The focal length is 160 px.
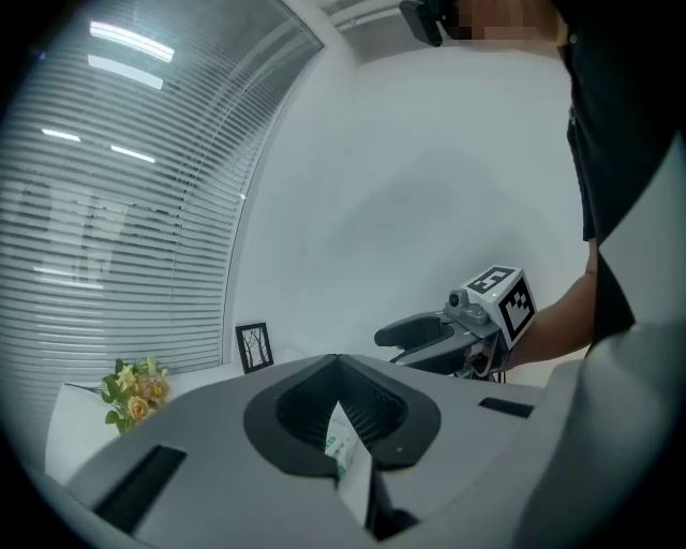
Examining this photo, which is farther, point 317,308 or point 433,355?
point 317,308

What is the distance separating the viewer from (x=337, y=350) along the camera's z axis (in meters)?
0.606

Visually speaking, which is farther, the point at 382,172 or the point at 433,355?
the point at 382,172

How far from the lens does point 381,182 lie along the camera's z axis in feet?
1.882

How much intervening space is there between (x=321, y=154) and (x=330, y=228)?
39.9 cm

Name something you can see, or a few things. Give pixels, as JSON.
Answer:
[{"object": "pack", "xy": [348, 454]}]

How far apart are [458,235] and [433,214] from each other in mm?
105

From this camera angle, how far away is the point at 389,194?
55.6 cm

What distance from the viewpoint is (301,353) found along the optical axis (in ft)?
2.249

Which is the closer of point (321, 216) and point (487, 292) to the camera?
point (487, 292)

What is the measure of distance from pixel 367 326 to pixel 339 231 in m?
0.388

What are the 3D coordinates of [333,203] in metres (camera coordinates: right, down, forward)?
(-0.037, -0.313, 0.670)

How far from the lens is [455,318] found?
0.596 ft

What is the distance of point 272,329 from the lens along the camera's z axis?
2.067 ft

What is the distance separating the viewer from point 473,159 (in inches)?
16.21

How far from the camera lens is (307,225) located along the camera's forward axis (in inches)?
28.05

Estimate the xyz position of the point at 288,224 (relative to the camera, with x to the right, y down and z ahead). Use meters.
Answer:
(-0.218, -0.205, 0.626)

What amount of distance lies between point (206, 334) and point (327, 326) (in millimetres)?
447
